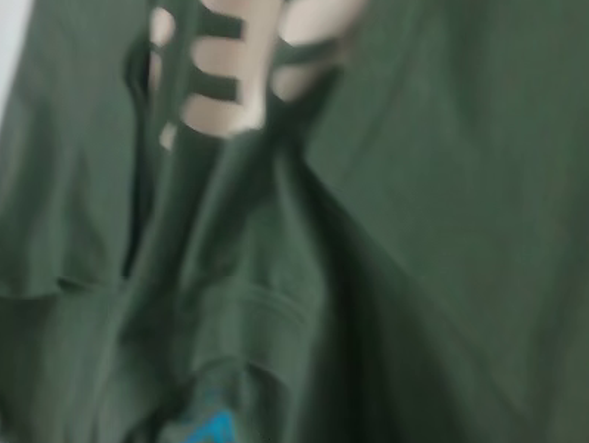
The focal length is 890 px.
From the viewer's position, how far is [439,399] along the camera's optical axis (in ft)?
0.796

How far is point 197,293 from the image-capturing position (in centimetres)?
32.4

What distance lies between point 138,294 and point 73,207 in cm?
8.1

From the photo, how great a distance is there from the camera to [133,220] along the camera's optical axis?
1.123 ft

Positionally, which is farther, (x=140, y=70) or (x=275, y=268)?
(x=140, y=70)

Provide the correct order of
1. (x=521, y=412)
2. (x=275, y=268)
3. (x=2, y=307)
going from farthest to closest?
(x=2, y=307) → (x=275, y=268) → (x=521, y=412)

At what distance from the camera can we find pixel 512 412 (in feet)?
0.742

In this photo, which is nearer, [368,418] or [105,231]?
[368,418]

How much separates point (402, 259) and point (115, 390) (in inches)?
5.34

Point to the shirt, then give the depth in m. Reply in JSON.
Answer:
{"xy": [487, 192], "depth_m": 0.235}

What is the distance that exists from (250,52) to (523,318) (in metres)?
0.144

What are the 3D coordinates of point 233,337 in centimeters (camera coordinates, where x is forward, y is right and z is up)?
(30.8, -2.1, -4.0)

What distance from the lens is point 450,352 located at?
241 millimetres

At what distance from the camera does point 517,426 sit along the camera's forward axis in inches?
8.85

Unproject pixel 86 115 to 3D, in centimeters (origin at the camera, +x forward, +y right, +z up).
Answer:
(39.6, -9.2, 4.7)

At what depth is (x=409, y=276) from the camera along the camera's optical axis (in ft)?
0.829

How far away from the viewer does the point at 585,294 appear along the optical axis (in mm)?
214

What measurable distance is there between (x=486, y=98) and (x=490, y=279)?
4.7 cm
